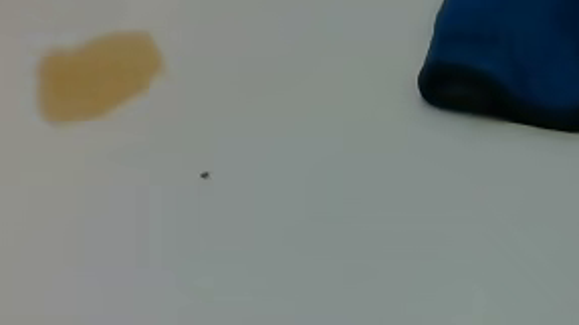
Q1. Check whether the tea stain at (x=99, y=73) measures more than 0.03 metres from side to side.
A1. yep

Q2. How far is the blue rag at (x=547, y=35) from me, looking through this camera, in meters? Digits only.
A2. 0.624

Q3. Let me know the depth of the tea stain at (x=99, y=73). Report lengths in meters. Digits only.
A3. 0.644

